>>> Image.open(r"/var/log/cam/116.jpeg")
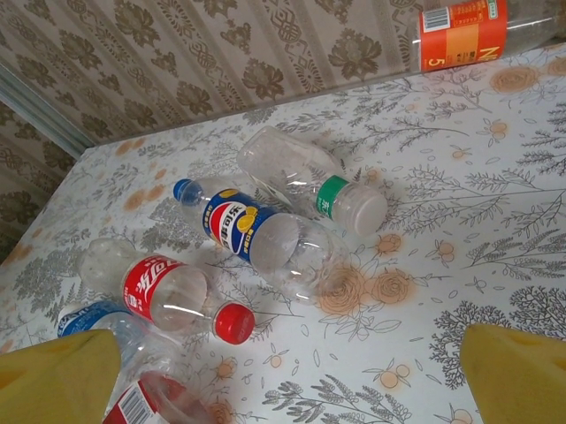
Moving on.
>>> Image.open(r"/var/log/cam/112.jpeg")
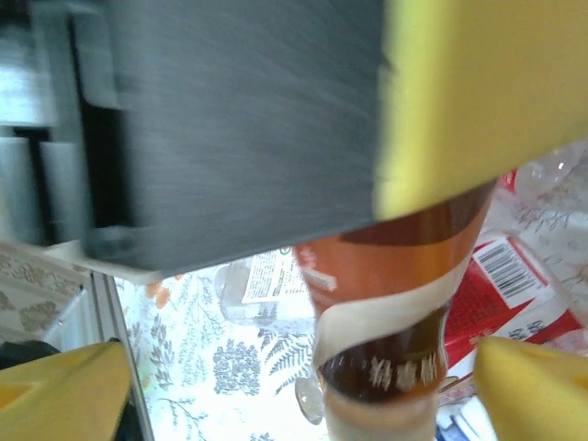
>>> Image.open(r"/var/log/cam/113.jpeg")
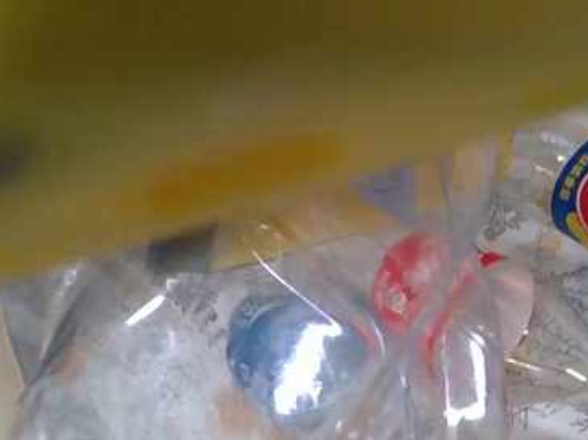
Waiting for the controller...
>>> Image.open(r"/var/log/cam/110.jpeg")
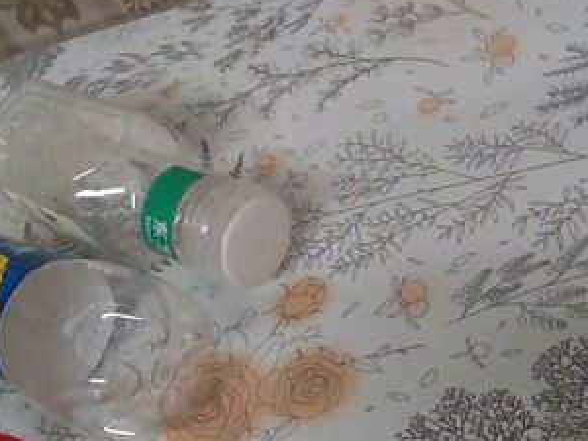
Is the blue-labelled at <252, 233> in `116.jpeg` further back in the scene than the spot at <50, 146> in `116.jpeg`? no
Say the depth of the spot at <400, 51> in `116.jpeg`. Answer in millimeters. 421 mm
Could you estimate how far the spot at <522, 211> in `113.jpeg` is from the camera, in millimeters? 366 mm
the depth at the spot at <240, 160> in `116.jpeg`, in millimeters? 366 mm
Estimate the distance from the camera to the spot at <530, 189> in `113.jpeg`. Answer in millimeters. 343 mm
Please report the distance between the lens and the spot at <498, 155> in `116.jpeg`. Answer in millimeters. 294 mm
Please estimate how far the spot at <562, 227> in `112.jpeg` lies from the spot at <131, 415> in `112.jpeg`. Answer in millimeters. 440 mm
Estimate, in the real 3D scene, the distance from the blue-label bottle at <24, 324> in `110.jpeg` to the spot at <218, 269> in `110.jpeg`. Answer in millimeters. 73 mm
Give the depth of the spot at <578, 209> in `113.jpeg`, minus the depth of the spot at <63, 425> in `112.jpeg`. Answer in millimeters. 221 mm
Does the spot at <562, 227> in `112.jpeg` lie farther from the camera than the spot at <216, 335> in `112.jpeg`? no
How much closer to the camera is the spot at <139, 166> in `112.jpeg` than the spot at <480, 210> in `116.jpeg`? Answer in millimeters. 230 mm
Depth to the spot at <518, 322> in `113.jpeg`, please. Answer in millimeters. 309 mm
